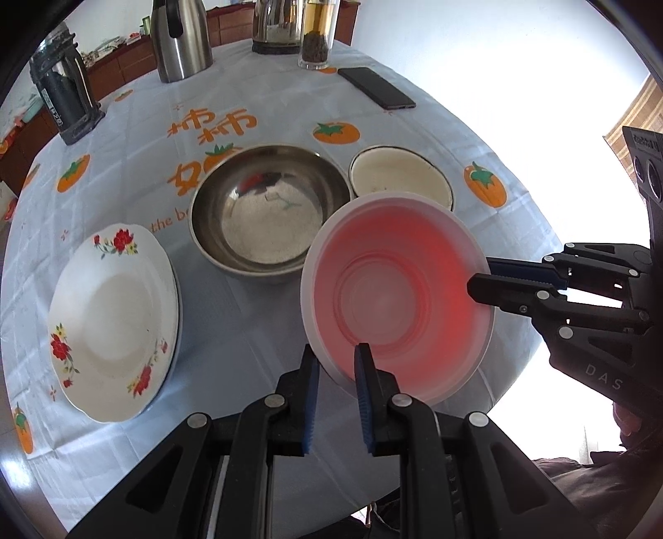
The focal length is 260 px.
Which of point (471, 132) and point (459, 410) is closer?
point (459, 410)

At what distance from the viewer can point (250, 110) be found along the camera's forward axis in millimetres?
296

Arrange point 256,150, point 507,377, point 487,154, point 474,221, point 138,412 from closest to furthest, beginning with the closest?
point 138,412 < point 256,150 < point 507,377 < point 474,221 < point 487,154

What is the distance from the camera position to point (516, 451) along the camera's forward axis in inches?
1.86

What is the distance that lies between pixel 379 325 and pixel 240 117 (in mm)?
337

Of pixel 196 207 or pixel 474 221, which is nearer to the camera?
pixel 196 207

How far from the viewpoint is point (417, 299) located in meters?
0.176

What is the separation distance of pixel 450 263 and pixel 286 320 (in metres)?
0.135

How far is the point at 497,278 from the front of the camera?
12.0cm

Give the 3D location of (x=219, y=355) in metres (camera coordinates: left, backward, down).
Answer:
(0.096, -0.192, 0.058)

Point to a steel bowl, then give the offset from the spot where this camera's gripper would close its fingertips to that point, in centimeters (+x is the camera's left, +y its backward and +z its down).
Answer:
[269, 211], offset (5.9, -9.2, -10.3)

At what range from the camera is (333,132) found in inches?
11.62

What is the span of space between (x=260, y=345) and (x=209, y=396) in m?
0.064

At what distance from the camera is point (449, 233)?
14.2 cm

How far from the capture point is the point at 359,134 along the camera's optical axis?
300 mm

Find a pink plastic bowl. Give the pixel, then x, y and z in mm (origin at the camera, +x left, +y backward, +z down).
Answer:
(397, 294), at (-45, -176, 6)

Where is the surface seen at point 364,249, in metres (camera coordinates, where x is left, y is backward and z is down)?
(-0.020, -0.163, -0.023)

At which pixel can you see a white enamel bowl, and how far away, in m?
[397,174], 0.259 m

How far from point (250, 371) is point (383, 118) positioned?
38.0cm

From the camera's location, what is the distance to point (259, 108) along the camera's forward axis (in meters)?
0.301
